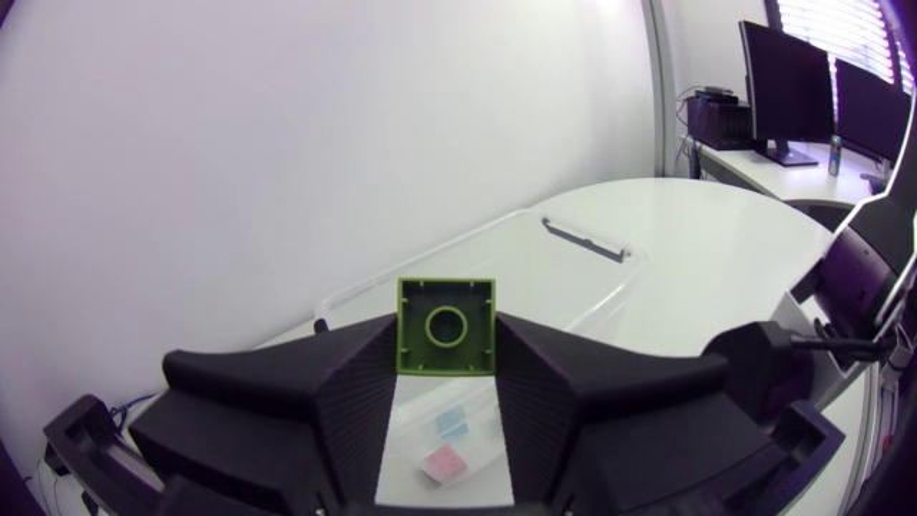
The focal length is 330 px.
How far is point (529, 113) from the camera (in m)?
0.763
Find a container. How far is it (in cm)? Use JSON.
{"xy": [572, 247], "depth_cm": 34.9}
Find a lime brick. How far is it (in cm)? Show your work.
Pixel: (446, 327)
Endpoints: (445, 278), (445, 376)
Size in the image = 376 - 278 = 98 px
Real size: about 3.3 cm
Depth = focal length * real size / size in the image = 330 * 3.3 / 98 = 11.1 cm
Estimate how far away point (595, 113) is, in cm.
91.8
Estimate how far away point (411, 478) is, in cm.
27.7
